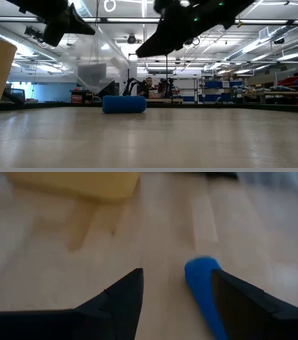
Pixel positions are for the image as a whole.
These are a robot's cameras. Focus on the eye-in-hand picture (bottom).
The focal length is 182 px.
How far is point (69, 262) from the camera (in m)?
0.248
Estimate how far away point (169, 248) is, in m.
0.293
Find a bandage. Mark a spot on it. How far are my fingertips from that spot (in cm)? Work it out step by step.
Where the fingertips would meet: pixel (178, 274), depth ≈ 10.9 cm
Bandage: pixel (206, 290), depth ≈ 22.9 cm
Forward = object depth - fingertip depth = 22.9 - 10.9 = 12.0 cm
Right of the fingertips ≈ 4.8 cm
Down from the fingertips ≈ 4.1 cm
Total distance = √(forward² + right² + down²) = √(12.0² + 4.8² + 4.1²) = 13.6 cm
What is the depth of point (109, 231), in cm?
29.5
